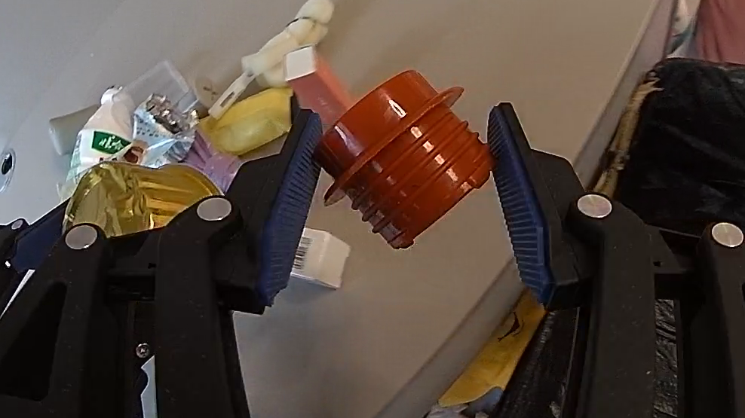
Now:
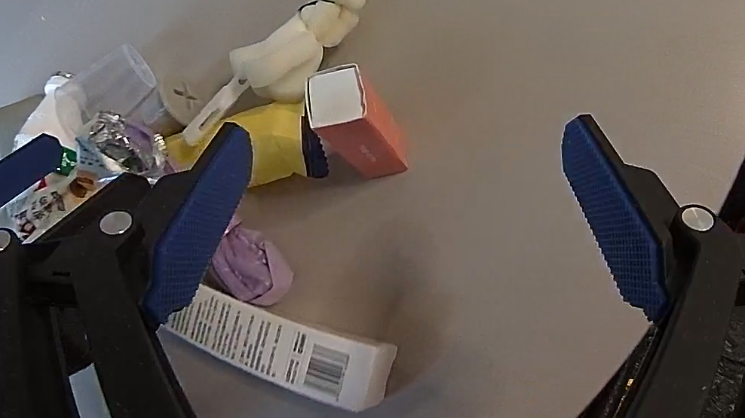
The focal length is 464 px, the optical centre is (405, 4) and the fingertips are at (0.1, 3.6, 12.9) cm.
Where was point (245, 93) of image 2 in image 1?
[251, 82]
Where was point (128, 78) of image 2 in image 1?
[169, 86]
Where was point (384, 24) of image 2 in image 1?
[353, 34]
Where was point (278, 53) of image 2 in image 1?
[270, 51]
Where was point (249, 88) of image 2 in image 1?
[254, 78]
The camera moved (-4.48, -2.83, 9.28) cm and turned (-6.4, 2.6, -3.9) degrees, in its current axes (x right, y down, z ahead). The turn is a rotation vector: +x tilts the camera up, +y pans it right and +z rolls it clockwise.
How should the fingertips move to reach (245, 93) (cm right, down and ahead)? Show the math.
In image 1: (251, 82)
Lens distortion: small
Corrected for the turn = (251, 82) rotated by (6.4, -2.6, 3.9) degrees = (226, 19)
Shift in y = 19 - 93 = -74 px
Pixels from centre = 19 - 4 = 15 px
Depth = (focal length * move down - pixels from centre * move ahead) / shift = (464 * (-2.83) - 15 * 9.28) / (-74) = (-1313.12 - 139.2) / (-74) = -1452.32 / (-74) = 19.6 cm
Right of the camera ~ -7.2 cm
Down from the camera ~ 4.0 cm
Offset = (right, down, depth) - fingertips = (-7.2, 4.0, 19.6) - (0.1, 3.6, 12.9) = (-7.3, 0.4, 6.7) cm
If I closed now, would that point be between the fingertips? no
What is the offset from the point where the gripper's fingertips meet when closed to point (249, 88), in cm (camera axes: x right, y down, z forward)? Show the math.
In image 1: (254, 78)
Lens distortion: small
Corrected for the turn = (254, 78) rotated by (6.4, -2.6, 3.9) degrees = (229, 15)
Shift in y = 15 - 88 = -73 px
Pixels from centre = 15 - 4 = 11 px
Depth = (focal length * move down - pixels from centre * move ahead) / shift = (464 * (-2.83) - 11 * 9.28) / (-73) = (-1313.12 - 102.08) / (-73) = -1415.2 / (-73) = 19.4 cm
Right of the camera ~ -6.8 cm
Down from the camera ~ 3.7 cm
Offset = (right, down, depth) - fingertips = (-6.8, 3.7, 19.4) - (0.1, 3.6, 12.9) = (-6.9, 0.1, 6.5) cm
If I closed now, would that point be between the fingertips? no
